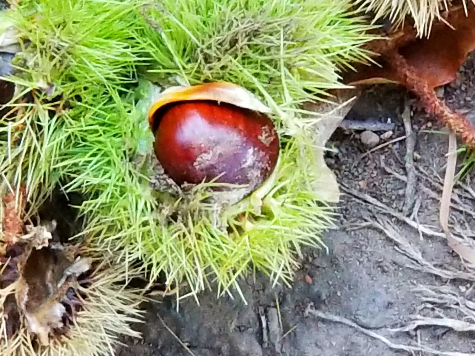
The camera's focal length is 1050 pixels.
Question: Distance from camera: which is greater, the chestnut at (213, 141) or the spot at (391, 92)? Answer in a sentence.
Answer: The spot at (391, 92) is further away.

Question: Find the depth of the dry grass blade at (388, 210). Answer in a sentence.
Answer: The depth is 239 millimeters.

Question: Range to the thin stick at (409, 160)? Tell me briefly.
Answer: 238 millimeters or so.

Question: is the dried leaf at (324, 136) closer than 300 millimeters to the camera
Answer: Yes.

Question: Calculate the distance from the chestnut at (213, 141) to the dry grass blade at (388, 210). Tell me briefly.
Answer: Approximately 59 millimeters.

